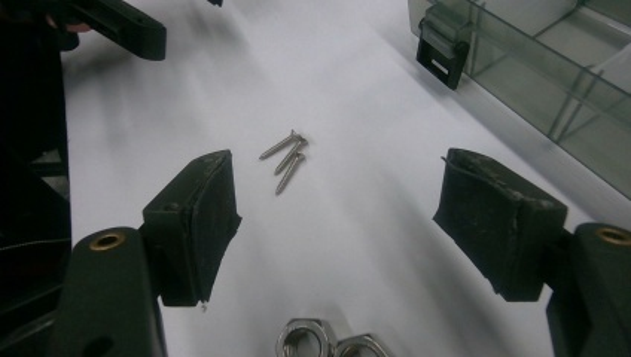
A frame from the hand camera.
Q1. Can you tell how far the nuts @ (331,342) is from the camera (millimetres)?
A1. Estimated at 113 millimetres.

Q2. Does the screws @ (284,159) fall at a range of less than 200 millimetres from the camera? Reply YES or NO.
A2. YES

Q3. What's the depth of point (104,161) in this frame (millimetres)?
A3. Its depth is about 222 millimetres.

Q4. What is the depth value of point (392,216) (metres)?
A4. Maybe 0.138 metres.

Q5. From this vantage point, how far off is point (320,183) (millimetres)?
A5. The camera is 157 millimetres from point (320,183).

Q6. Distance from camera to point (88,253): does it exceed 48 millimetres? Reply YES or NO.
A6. YES

